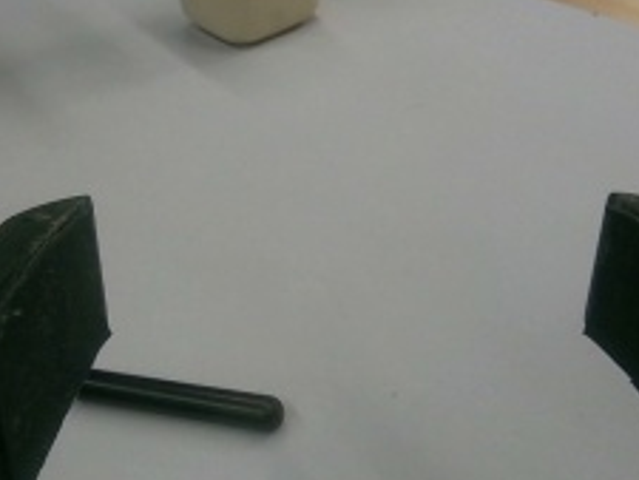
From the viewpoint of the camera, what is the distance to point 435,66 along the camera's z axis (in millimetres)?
380

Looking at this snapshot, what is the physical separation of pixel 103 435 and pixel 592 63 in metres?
0.330

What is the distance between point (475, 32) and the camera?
41.1 centimetres

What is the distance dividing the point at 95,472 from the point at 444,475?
0.361ft

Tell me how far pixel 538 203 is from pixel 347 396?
13.1 centimetres

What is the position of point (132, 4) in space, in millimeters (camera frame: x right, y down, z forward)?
(-151, -190, 494)

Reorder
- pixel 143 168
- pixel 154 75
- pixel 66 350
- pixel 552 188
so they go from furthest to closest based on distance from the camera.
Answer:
pixel 154 75 → pixel 143 168 → pixel 552 188 → pixel 66 350

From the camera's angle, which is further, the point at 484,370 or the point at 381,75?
the point at 381,75

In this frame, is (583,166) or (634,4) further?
(634,4)

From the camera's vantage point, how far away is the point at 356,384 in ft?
0.700

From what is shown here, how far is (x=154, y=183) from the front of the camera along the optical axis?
31.1cm

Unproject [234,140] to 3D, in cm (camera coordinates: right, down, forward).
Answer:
(-4.6, -5.4, 33.3)

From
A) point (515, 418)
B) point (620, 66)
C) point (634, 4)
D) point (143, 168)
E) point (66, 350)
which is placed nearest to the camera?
point (66, 350)

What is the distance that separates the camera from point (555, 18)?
0.419 metres

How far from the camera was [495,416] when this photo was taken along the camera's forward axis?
0.656 feet

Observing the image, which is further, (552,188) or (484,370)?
(552,188)

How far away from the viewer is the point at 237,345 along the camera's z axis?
230mm

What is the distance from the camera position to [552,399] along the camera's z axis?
20.3cm

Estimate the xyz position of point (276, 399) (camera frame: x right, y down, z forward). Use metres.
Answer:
(-0.014, 0.053, 0.203)

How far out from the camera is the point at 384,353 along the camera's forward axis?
222 millimetres

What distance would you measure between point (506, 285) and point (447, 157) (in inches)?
3.52

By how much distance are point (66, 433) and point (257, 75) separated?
0.252 m

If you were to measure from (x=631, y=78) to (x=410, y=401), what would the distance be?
0.828 feet
